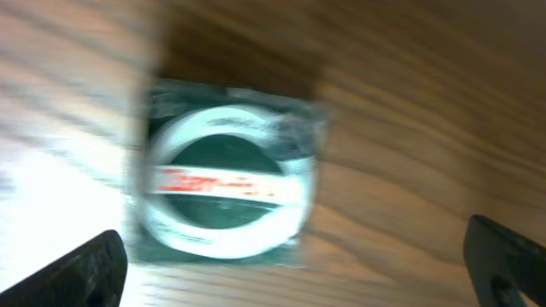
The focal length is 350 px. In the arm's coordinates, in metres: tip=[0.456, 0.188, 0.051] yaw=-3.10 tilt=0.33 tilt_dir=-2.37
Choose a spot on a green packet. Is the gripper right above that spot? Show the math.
Green packet: at (226, 170)
Spot straight below the gripper: (265, 209)
Gap right in the picture ≈ -0.013 m
Gap up in the picture ≈ 0.016 m
Picture right, in the arm's axes = (cos(yaw), sin(yaw)) = (cos(-3.10), sin(-3.10)) = (-0.999, -0.042)
Picture up, in the arm's axes = (-sin(yaw), cos(yaw)) = (0.042, -0.999)
Move = gap right * picture right + gap up * picture up = -0.013 * (-0.999, -0.042) + 0.016 * (0.042, -0.999) = (0.014, -0.015) m
Goal = tip + move = (0.456, 0.188) + (0.014, -0.015) = (0.470, 0.173) m
Distance to move = sqrt(0.014^2 + (-0.015)^2) = 0.021 m
Lined up (within 0.02 m)? 0.021 >= 0.02, so no
